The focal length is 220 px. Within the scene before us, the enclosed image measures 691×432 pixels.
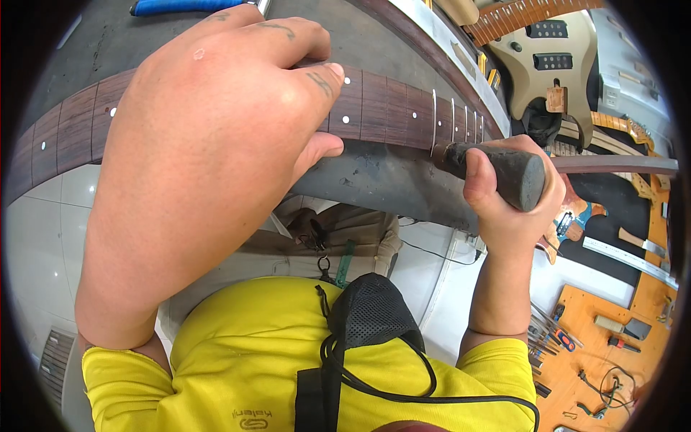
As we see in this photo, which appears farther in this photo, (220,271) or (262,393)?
(220,271)

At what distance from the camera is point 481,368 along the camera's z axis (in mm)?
213

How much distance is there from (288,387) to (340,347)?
69mm

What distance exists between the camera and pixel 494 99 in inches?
10.28

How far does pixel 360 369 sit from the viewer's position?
0.634ft

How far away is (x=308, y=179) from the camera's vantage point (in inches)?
6.25

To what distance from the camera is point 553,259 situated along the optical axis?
18.00 inches

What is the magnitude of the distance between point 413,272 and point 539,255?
563 millimetres

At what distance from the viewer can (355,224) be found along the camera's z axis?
51.9 centimetres

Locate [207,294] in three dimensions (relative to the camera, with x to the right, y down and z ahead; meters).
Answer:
(-0.213, 0.102, 0.279)

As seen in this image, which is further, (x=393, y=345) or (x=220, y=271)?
(x=220, y=271)

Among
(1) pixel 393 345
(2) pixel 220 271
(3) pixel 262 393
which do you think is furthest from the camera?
(2) pixel 220 271

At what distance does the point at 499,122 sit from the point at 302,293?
434 mm

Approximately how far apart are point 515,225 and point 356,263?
14.33 inches

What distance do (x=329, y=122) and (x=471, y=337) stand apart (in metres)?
0.377

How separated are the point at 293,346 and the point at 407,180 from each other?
0.706ft

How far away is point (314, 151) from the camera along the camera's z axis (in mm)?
117

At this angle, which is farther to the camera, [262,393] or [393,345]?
[393,345]

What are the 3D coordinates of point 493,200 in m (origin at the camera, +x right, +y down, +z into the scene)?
(0.102, -0.019, 0.128)

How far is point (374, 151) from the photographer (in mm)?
185

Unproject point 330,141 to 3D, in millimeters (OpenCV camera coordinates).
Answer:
(-10, -51, 126)

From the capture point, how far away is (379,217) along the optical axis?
21.19 inches

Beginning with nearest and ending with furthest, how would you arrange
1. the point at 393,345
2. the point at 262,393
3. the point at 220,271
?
the point at 262,393
the point at 393,345
the point at 220,271
